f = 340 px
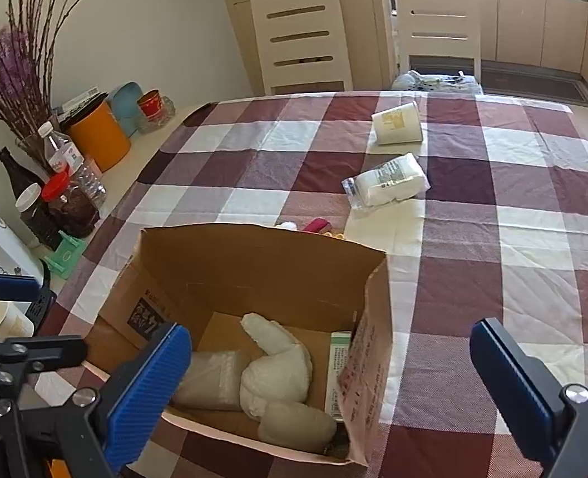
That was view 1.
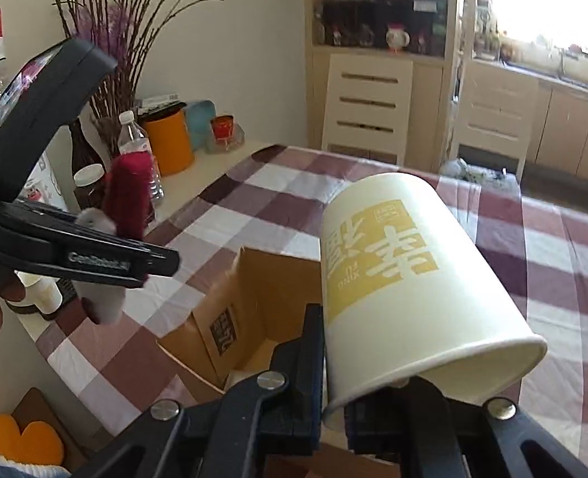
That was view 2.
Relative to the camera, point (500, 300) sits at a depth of 3 inches.
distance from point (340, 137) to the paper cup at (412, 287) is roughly 60 inches
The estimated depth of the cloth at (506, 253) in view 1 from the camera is 15 inches.
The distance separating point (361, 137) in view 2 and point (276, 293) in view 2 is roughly 50 inches.
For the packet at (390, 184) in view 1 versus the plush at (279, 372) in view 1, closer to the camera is the plush.
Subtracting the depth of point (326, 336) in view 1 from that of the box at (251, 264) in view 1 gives -2 inches.
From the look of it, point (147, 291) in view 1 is 12 inches from the camera.
